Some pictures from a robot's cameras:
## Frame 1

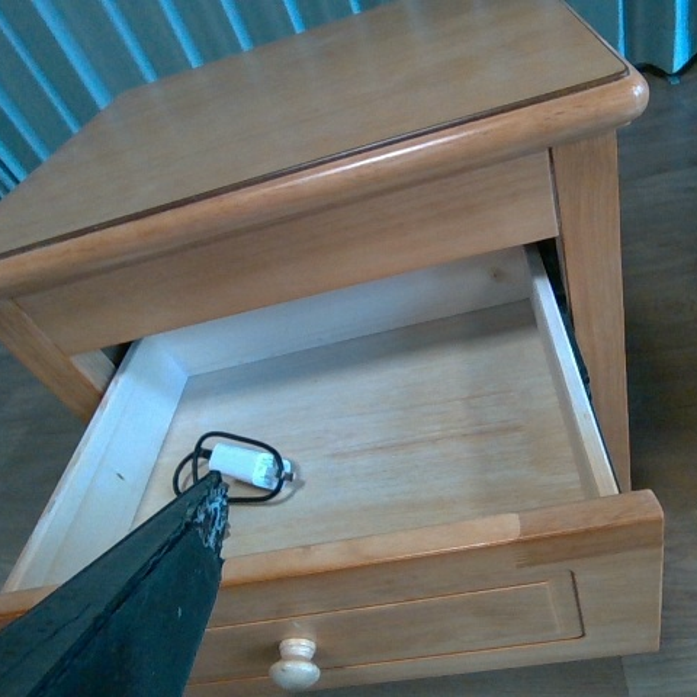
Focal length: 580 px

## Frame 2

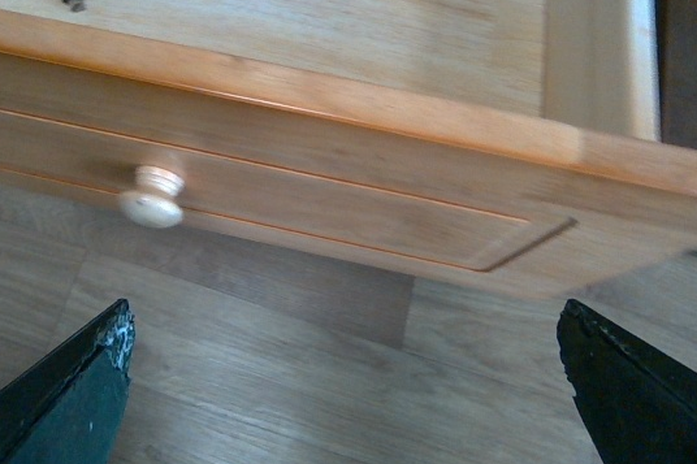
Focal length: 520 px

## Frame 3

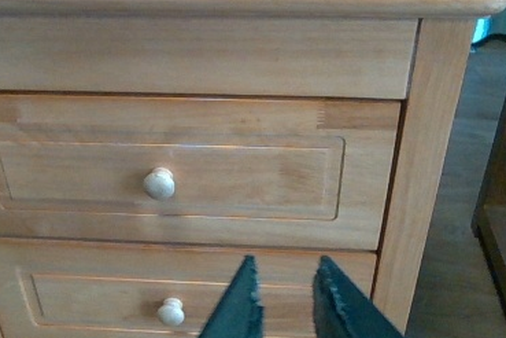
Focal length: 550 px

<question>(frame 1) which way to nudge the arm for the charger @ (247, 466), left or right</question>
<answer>left</answer>
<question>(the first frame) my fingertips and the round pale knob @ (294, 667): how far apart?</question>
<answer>238 millimeters</answer>
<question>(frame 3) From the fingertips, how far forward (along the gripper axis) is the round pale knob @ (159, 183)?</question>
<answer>281 millimeters</answer>
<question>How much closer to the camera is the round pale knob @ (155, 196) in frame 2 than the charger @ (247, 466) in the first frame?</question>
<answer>213 millimeters</answer>
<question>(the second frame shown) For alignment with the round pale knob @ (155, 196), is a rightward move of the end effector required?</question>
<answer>no</answer>
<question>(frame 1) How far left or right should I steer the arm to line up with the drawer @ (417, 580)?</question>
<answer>left: 3 millimeters</answer>
